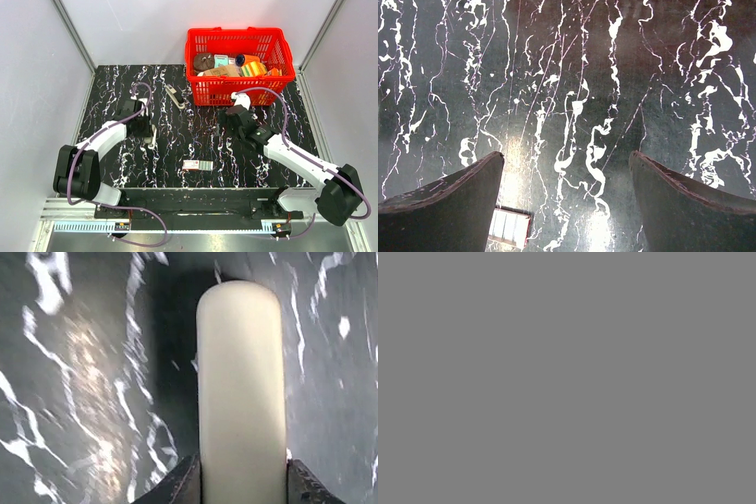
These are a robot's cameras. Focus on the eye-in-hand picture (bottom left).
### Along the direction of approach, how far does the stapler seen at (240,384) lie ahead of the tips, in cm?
Looks like 1.1 cm.

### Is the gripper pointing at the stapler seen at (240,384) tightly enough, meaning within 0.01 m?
no

